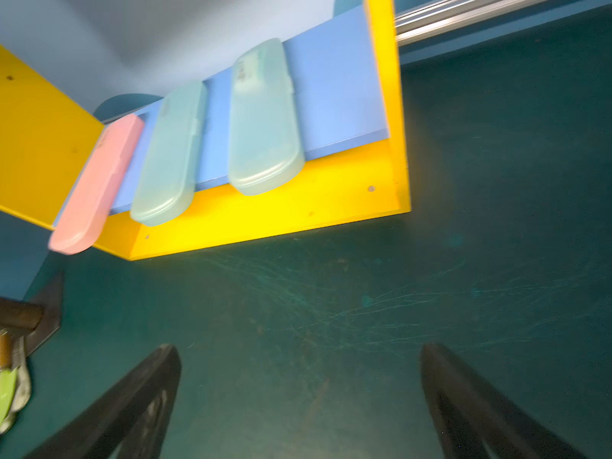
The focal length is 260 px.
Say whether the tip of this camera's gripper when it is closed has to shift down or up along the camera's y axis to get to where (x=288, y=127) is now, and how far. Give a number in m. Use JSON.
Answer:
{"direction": "up", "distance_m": 0.137}

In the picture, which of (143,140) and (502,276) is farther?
(143,140)

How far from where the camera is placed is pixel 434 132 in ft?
1.217

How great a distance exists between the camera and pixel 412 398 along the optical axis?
0.261 m

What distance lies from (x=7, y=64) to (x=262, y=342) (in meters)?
0.508

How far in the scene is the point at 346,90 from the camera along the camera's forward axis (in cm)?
25.5

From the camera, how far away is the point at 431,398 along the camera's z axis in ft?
0.309

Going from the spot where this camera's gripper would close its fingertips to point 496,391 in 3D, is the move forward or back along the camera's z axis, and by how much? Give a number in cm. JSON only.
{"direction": "back", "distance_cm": 2.7}

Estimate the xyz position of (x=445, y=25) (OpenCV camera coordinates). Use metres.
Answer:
(0.183, -0.251, 0.334)

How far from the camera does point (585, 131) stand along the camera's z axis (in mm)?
301

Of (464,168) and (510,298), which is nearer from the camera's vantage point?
(510,298)

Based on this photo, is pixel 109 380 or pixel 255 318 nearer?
pixel 255 318

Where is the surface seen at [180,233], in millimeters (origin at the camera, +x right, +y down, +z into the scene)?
(-234, 5, 465)

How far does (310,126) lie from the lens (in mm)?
247

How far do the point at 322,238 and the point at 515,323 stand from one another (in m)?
0.218

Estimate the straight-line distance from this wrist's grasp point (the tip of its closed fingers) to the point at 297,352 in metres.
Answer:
0.236

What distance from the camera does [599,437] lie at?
0.214m

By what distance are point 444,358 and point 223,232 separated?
392mm

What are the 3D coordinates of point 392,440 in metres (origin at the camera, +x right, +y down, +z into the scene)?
(0.079, 0.182, 0.254)

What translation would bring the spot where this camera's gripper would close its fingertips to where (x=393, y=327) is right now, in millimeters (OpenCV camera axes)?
(98, 53, 193)

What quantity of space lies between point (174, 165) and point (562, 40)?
1.761 ft

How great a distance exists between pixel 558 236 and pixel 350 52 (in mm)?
280

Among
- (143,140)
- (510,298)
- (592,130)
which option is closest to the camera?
(510,298)

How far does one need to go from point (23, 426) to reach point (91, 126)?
0.483 m

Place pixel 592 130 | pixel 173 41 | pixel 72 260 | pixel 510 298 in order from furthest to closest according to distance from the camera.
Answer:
pixel 72 260 → pixel 173 41 → pixel 592 130 → pixel 510 298

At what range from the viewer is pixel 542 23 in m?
0.378

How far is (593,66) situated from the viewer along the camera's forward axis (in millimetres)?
327
